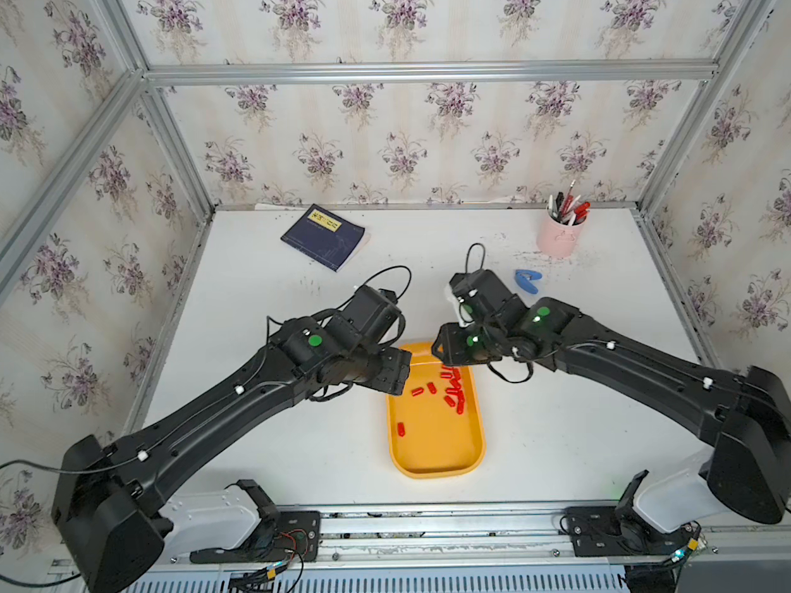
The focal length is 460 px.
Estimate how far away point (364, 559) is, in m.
0.736
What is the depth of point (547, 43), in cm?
95.9
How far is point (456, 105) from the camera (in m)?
1.065
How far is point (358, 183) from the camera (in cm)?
121.8
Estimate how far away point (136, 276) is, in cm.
97.1
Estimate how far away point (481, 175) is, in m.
1.212
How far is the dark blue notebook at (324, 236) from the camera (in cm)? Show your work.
Opposite edges: (311, 257), (336, 214)
True span ≈ 12.8 cm
Span in pixels = sqrt((336 - 311)^2 + (257 - 214)^2) = 50 px
Distance = focal length * true span / span in pixels = 460 * 12.8 / 50 = 117.8 cm
